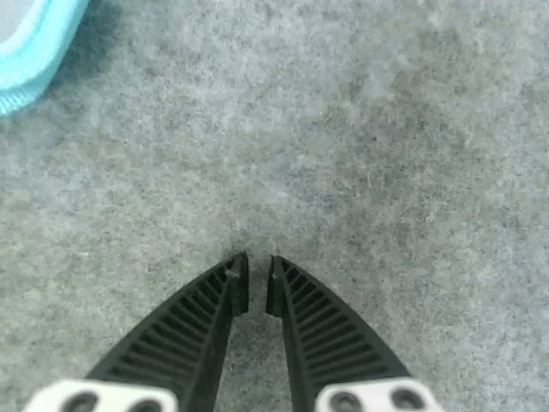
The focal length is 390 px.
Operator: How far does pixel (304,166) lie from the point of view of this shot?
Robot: About 13.8 centimeters from the camera.
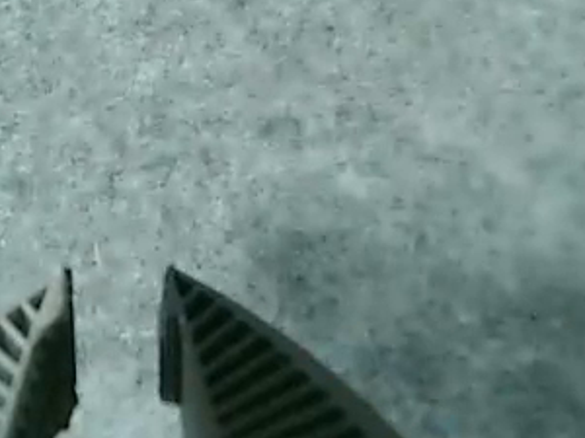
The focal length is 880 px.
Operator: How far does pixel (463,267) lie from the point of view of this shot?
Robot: About 15.9 centimeters from the camera.
